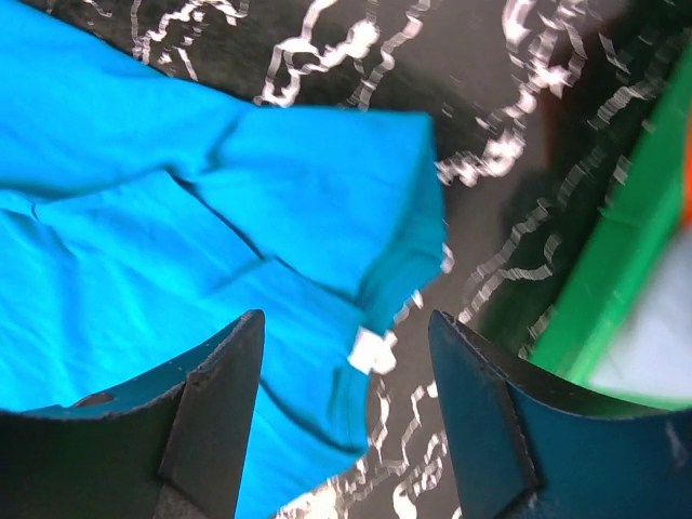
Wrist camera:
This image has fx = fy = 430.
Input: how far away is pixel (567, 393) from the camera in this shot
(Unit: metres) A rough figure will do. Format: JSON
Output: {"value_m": 0.08}
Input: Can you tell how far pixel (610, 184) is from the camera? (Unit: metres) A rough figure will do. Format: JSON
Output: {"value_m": 0.26}
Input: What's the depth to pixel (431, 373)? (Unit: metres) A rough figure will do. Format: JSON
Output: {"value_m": 0.30}
